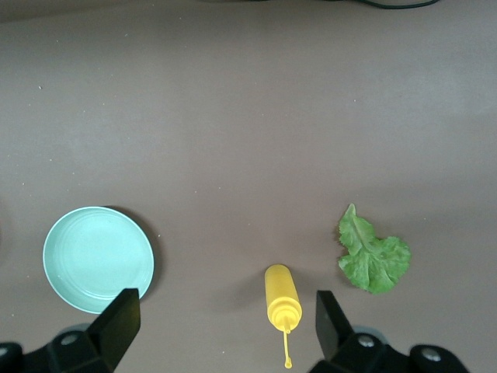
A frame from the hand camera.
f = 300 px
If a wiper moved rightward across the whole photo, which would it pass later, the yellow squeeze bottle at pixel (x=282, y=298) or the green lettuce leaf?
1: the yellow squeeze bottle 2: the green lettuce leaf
2
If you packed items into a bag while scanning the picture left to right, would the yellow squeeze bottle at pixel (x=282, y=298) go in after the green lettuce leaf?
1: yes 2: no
2
